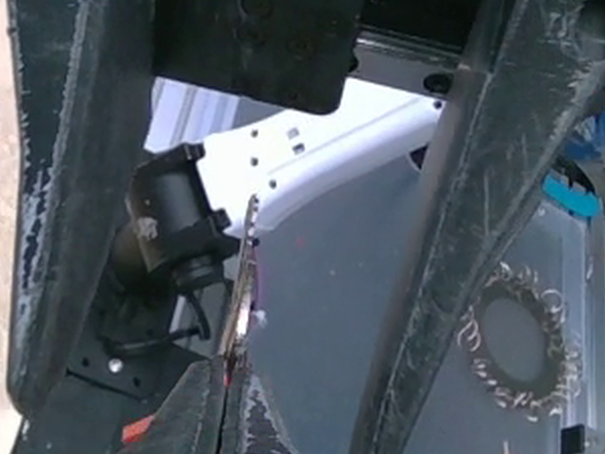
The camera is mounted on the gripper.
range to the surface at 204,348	68 cm
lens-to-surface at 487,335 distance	86 cm
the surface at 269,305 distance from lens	72 cm
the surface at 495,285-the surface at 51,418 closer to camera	The surface at 51,418
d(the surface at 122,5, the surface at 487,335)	77 cm
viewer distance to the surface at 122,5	13 cm
